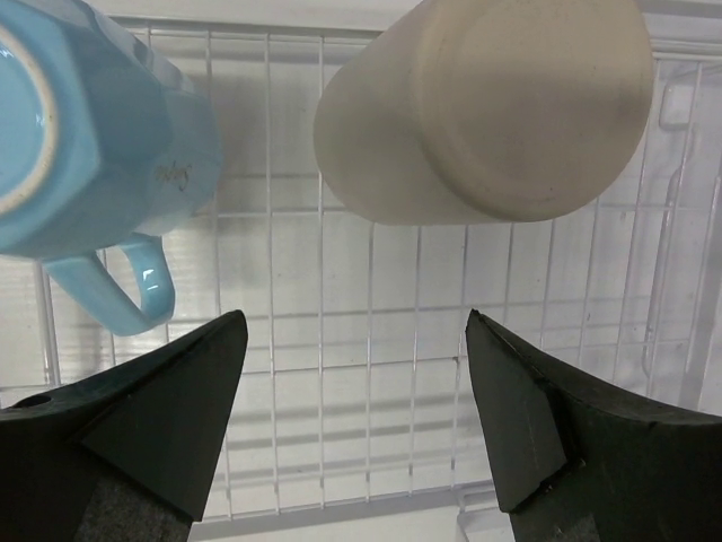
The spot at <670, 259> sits 31.9 cm from the camera.
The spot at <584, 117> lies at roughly 10.1 cm from the camera.
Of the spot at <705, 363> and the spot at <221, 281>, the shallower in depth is the spot at <221, 281>.
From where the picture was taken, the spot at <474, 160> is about 10.0 cm away.
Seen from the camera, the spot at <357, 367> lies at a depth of 29.2 cm.
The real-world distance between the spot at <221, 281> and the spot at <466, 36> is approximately 21.1 cm.
